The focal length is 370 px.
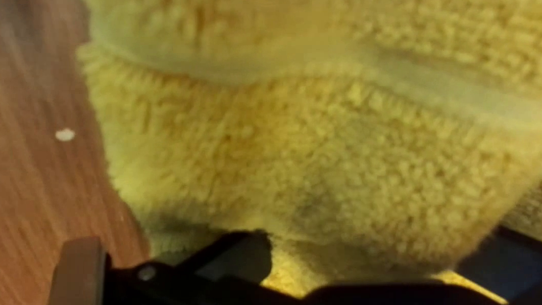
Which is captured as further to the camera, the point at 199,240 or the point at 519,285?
the point at 199,240

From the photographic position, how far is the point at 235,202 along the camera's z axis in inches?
4.61

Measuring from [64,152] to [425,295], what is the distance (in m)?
0.114

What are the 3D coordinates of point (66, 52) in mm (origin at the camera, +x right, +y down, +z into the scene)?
(-54, -26, 101)

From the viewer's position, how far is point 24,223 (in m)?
0.141

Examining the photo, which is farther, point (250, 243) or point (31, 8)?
point (250, 243)

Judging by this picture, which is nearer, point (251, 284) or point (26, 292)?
point (251, 284)

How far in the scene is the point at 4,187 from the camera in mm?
130

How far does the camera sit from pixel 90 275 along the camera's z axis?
0.311 ft

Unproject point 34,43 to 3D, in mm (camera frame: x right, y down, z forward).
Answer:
(-62, -28, 100)

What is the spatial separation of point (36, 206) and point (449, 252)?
13.8cm

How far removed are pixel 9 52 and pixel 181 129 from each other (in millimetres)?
49

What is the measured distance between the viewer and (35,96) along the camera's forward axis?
0.109 metres

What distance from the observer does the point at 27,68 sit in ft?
0.342

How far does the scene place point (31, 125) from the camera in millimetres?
115

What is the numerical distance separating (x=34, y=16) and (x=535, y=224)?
15.2 centimetres

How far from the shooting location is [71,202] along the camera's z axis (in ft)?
0.443
